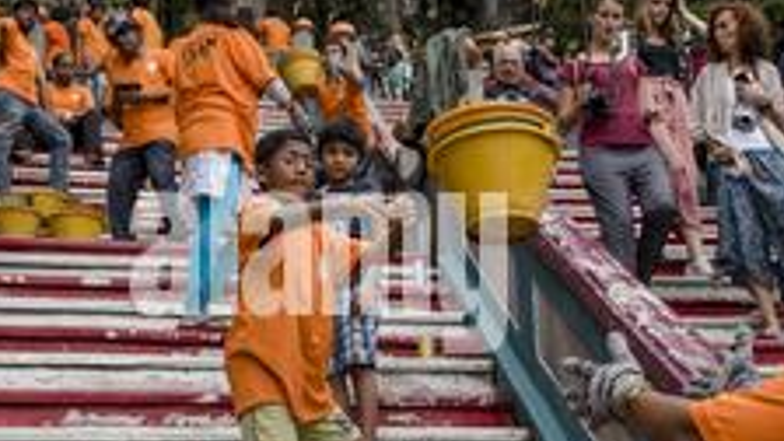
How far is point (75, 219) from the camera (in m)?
7.203
